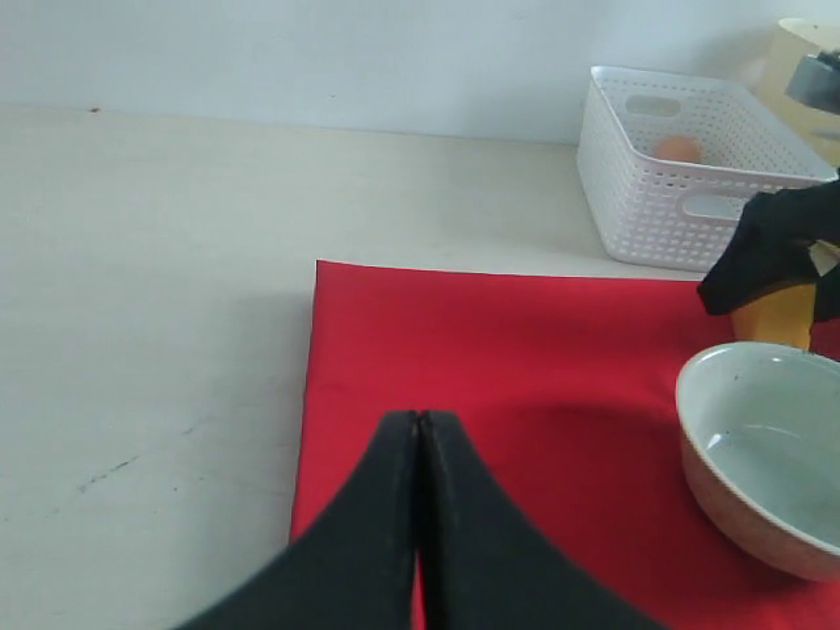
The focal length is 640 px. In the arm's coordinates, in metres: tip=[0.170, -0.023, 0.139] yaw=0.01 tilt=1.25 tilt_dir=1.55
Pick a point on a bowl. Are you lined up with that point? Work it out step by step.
Bowl: pixel (768, 453)
Where the gripper would land if it went straight down: below the picture
Gap right in the picture ≈ 0.188 m
Gap up in the picture ≈ 0.129 m
Picture right, in the arm's axes = (cos(yaw), sin(yaw)) = (cos(0.01), sin(0.01)) = (1.000, 0.010)
Picture up, in the arm's axes = (-sin(yaw), cos(yaw)) = (-0.010, 1.000)
Move = gap right × picture right + gap up × picture up = 0.188 × (1.000, 0.010) + 0.129 × (-0.010, 1.000) = (0.187, 0.131) m
New position = tip + move = (0.170, -0.023) + (0.187, 0.131) = (0.357, 0.108) m
Distance to move = √(0.187² + 0.131²) = 0.228 m
Lined up (within 0.02 m)? 0.228 ≥ 0.02, so no
